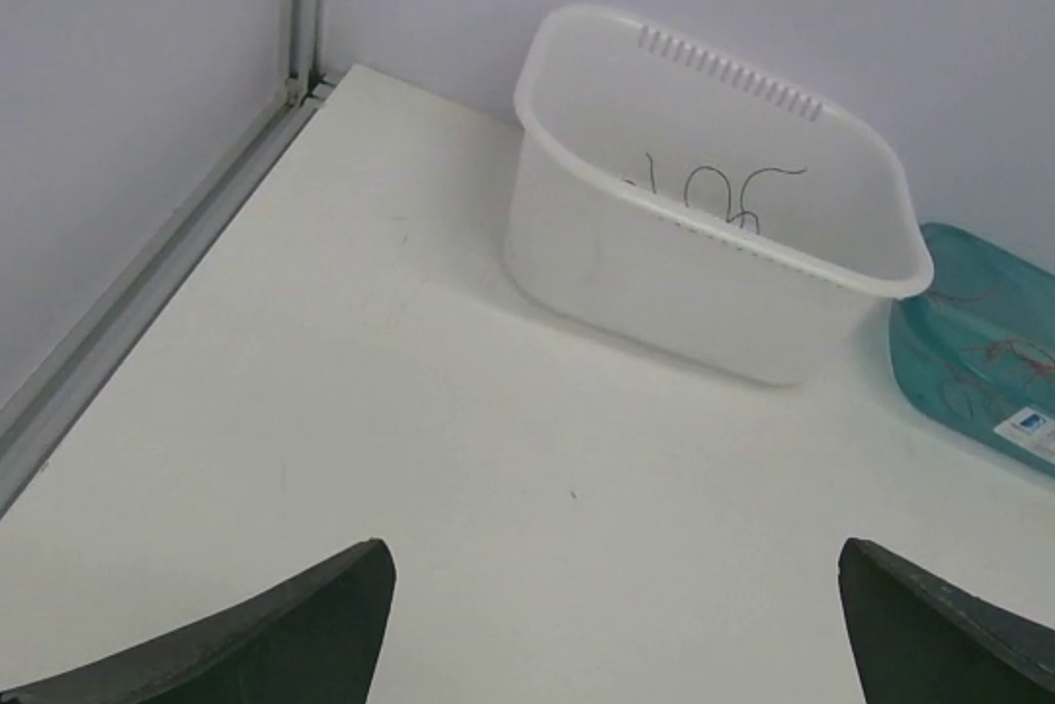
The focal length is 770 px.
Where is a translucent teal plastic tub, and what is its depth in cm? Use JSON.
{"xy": [1005, 352], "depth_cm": 85.2}
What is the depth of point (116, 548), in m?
0.41
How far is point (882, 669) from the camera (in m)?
0.13
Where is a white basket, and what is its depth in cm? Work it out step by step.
Pixel: (749, 276)
Edges: (527, 138), (925, 288)
Apparent size = √((925 - 527)² + (288 - 138)²) = 425 px
Physical size ≈ 31.2 cm
Depth = focal length · physical size / apparent size = 770 · 31.2 / 425 = 56.5 cm
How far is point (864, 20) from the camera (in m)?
0.67
